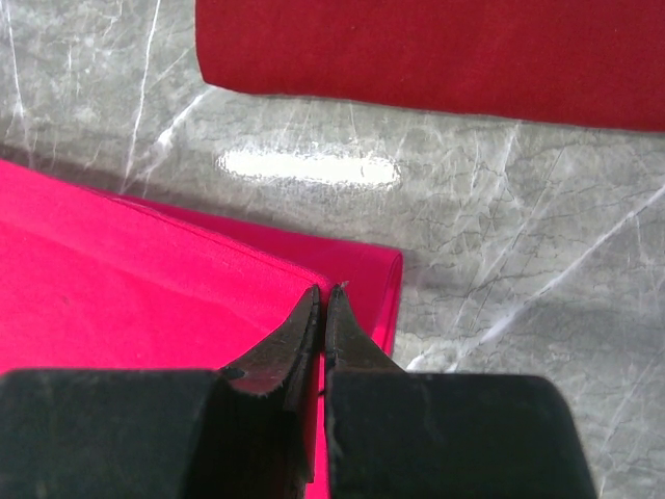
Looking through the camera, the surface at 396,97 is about 7.1 in away.
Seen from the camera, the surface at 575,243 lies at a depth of 6.8 in.
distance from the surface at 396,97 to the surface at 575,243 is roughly 3.9 in
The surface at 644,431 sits 6.6 in from the camera.
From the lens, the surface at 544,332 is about 7.1 in away.
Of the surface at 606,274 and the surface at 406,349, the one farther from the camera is the surface at 406,349.
